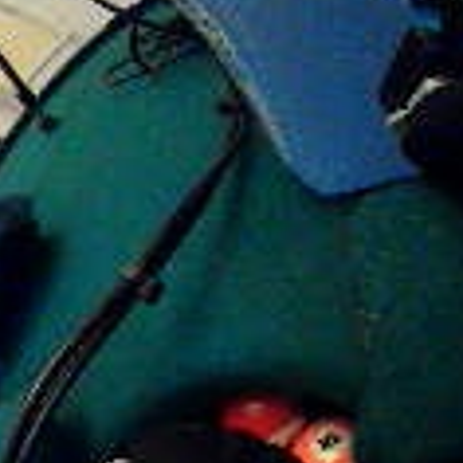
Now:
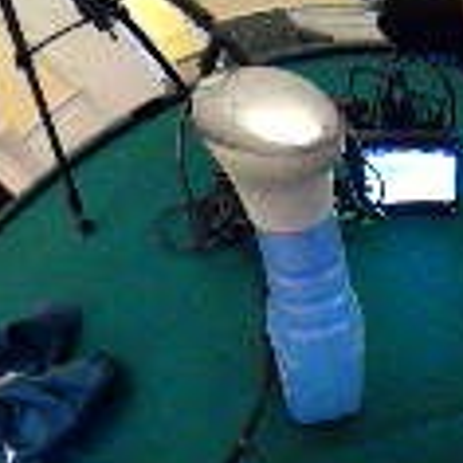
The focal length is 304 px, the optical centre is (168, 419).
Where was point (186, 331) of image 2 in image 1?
[127, 160]
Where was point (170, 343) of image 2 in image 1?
[107, 183]
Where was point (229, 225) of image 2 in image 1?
[176, 31]
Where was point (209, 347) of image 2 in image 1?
[154, 162]
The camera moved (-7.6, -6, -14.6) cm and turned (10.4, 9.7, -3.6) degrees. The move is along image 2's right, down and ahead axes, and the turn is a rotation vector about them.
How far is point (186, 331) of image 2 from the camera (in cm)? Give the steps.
Match in image 1: (127, 160)
Lens distortion: too large to triangulate
Estimated depth ~ 36.0 cm
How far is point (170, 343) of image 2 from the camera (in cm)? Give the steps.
Match in image 1: (107, 183)
Lens distortion: too large to triangulate
Estimated depth ~ 36.6 cm
